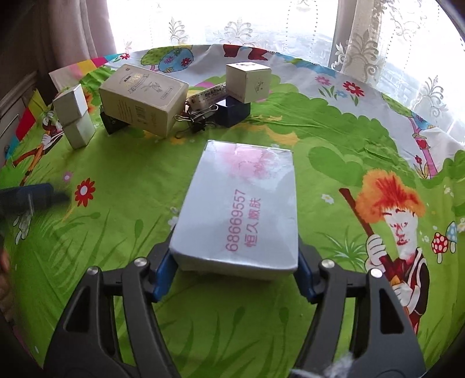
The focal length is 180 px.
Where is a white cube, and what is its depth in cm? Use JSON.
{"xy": [248, 78], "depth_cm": 17.2}
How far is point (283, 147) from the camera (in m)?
0.186
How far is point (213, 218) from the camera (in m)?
0.093
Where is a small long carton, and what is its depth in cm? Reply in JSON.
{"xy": [208, 94], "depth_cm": 19.8}
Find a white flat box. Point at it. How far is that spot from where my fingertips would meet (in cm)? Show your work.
Where the fingertips would meet: pixel (235, 231), depth ≈ 12.9 cm
White flat box: pixel (241, 203), depth ≈ 9.9 cm
Ahead = object depth - fingertip depth = 9.9 - 12.9 = -3.0 cm
Right of the fingertips ≈ 0.3 cm
Down from the fingertips ≈ -2.4 cm
Straight-line distance = √(ahead² + right² + down²) = √((-3.0)² + 0.3² + (-2.4)²) = 3.9 cm
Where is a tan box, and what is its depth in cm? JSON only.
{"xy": [142, 99], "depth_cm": 15.0}
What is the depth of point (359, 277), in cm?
6.4
